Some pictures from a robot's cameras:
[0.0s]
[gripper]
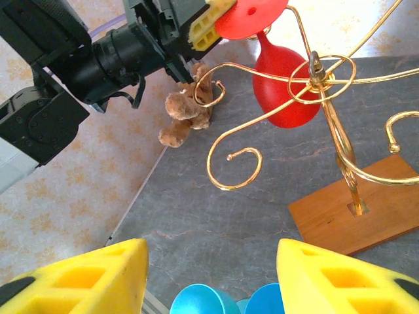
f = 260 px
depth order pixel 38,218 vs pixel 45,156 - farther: pixel 38,218
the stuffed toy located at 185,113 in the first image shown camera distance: 639 millimeters
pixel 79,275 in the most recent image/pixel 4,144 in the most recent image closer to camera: pixel 79,275 in the most recent image
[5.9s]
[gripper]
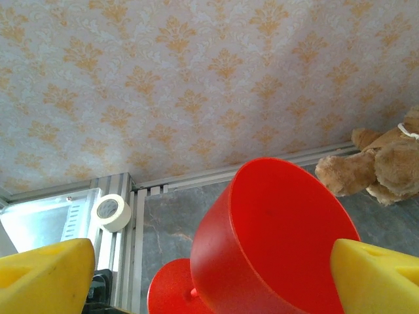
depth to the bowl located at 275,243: 178 millimeters
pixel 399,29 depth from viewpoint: 421 millimeters
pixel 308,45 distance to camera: 420 millimeters
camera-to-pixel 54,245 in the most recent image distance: 83 millimeters
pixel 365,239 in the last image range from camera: 421 millimeters
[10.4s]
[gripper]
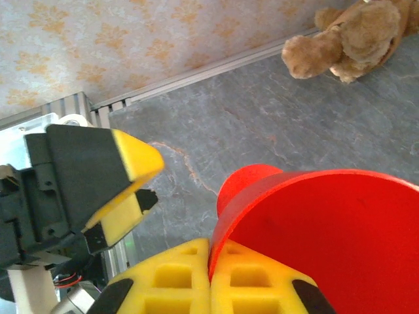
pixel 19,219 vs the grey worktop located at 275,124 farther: the grey worktop located at 275,124
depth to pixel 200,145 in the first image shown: 741 millimeters
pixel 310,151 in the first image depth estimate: 556 millimeters
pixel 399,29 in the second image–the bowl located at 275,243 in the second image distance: 451 millimeters
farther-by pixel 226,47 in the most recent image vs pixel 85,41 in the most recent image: 120 millimeters
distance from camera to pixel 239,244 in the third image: 83 millimeters
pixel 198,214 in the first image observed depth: 616 millimeters
